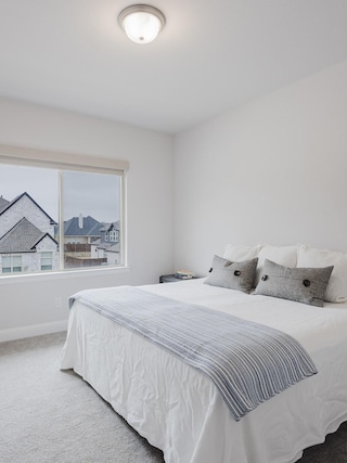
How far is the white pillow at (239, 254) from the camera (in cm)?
319.5
